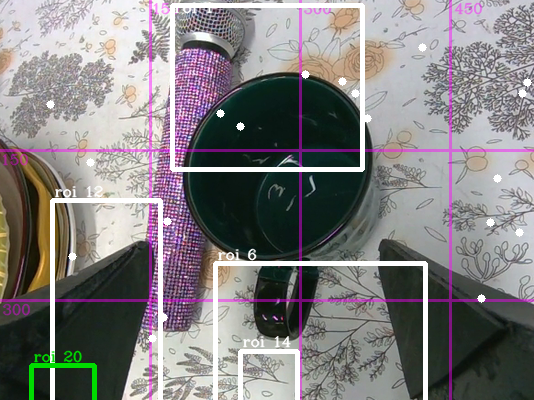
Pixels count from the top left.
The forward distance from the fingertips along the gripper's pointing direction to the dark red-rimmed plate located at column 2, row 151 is 11.8 cm.
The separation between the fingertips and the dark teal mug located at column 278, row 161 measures 11.5 cm.
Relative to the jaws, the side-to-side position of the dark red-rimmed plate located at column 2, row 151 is 18.1 cm left.
